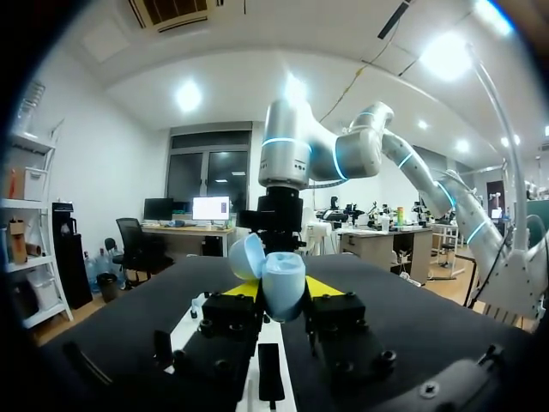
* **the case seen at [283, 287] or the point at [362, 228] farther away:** point at [362, 228]
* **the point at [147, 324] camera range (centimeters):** 17.6
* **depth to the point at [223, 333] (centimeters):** 6.4
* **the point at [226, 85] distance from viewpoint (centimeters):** 172.2
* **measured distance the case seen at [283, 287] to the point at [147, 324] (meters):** 0.264
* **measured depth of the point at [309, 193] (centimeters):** 277.1
